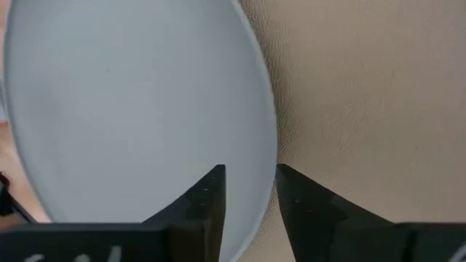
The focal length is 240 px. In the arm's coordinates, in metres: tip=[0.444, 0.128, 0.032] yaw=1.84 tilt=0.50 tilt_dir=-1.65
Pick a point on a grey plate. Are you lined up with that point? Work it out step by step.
Grey plate: at (138, 93)
Going straight down, the gripper lands at: (273, 157)
Error right in the picture ≈ -0.100 m
Error up in the picture ≈ 0.034 m
Picture right, in the arm's axes = (cos(yaw), sin(yaw)) = (cos(1.84), sin(1.84)) = (-0.266, 0.964)
Picture up, in the arm's axes = (-sin(yaw), cos(yaw)) = (-0.964, -0.266)
Move = error right * picture right + error up * picture up = -0.100 * (-0.266, 0.964) + 0.034 * (-0.964, -0.266) = (-0.006, -0.105) m
New position = tip + move = (0.444, 0.128) + (-0.006, -0.105) = (0.438, 0.023) m
Length of the move = sqrt((-0.006)^2 + (-0.105)^2) = 0.105 m
Lined up (within 0.02 m)? 0.105 >= 0.02, so no
